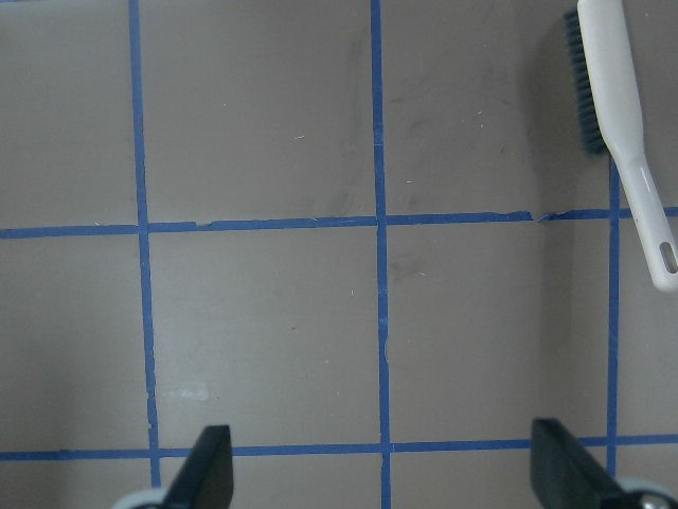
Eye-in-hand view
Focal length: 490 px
quick check: the handle seen at (655,233) left or right of the tool tip
Format: JSON Answer: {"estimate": "right"}
What is the remaining forward travel for the fingers to reach the handle seen at (655,233) in mm? Format: JSON Answer: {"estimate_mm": 268}
Which vertical adjustment, up or down in the camera picture, aims the jaws straight at the handle seen at (655,233)? Format: JSON Answer: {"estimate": "up"}
